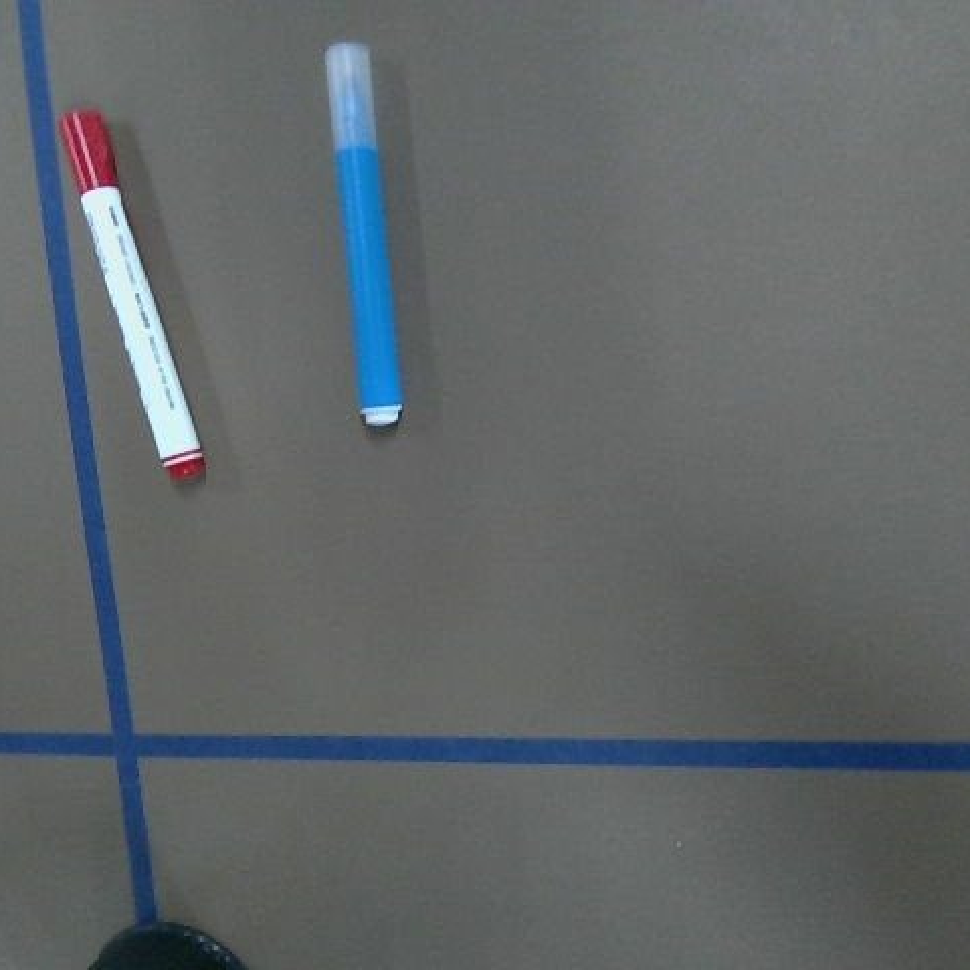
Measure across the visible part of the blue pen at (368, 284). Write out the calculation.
Real size ≈ 13.3 cm
Opposite edges: (346, 43), (382, 425)
Size in pixels = √((382 − 346)² + (425 − 43)²) = 384 px
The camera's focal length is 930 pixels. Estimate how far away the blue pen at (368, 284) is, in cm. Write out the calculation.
Depth = focal length × real size / size in pixels = 930 × 13.3 / 384 = 32.2 cm
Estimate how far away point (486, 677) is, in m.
0.342
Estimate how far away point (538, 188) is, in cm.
32.0
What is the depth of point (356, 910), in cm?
36.5
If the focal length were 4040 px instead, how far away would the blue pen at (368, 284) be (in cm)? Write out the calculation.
Depth = focal length × real size / size in pixels = 4040 × 13.3 / 384 = 139.9 cm
